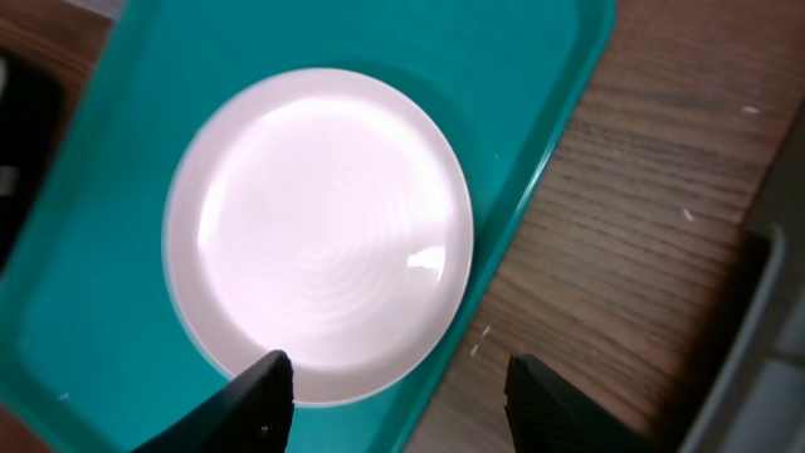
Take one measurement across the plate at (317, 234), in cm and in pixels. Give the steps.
Actual size: about 18.6 cm
Edges: (174, 178), (464, 290)
Size in pixels = sqrt((464 - 174)^2 + (290 - 178)^2) = 311 px
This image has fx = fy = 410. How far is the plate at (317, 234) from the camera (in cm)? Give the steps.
Distance = focal length * actual size / size in pixels = 410 * 18.6 / 311 = 24.5 cm
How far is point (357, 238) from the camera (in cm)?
23.9
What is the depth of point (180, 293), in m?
0.255
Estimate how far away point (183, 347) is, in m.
0.268
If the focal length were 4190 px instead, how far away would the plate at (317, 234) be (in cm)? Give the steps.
Distance = focal length * actual size / size in pixels = 4190 * 18.6 / 311 = 250.6 cm
